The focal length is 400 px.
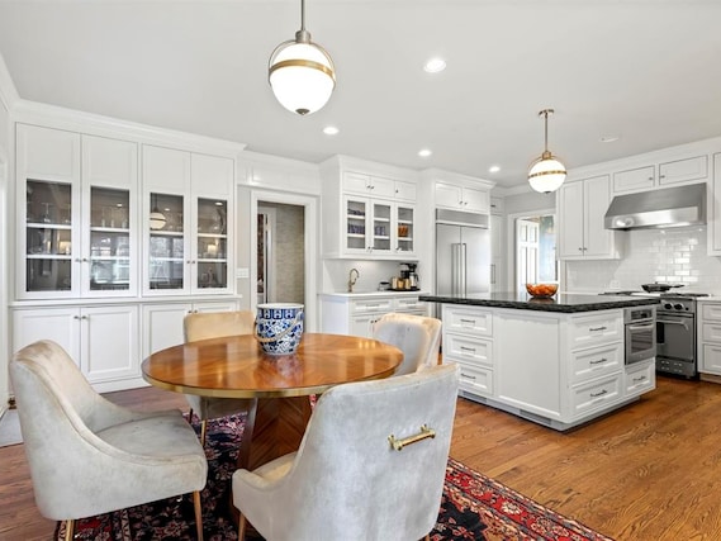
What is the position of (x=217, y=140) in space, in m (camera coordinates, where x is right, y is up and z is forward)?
(-1.49, 1.36, 4.07)

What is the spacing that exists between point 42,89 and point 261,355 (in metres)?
2.93

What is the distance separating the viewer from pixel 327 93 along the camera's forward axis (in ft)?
5.79

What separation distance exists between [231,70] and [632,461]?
353 cm

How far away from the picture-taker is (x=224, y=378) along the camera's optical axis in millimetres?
1311

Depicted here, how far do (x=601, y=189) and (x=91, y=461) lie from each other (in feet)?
19.4

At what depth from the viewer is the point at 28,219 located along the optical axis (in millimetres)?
3232

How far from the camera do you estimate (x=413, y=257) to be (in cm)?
563

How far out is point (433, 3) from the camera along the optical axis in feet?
6.93

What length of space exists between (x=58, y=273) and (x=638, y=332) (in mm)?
4885

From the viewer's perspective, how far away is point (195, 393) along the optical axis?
1204mm

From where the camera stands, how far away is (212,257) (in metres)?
4.16

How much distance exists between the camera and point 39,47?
7.86ft

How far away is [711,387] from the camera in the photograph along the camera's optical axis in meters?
4.03

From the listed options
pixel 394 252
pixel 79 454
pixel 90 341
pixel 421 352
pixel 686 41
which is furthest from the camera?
pixel 394 252

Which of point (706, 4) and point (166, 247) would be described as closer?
point (706, 4)

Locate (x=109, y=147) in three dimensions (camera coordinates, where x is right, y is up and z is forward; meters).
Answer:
(-2.31, 1.13, 3.56)

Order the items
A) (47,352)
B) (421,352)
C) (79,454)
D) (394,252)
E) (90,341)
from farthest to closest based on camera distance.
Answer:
(394,252) → (90,341) → (421,352) → (47,352) → (79,454)

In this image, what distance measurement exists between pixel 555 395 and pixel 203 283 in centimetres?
333

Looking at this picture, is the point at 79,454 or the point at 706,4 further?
the point at 706,4

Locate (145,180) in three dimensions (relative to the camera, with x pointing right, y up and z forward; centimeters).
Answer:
(-207, 86, 373)

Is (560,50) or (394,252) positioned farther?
(394,252)

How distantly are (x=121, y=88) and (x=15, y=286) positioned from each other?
184 centimetres
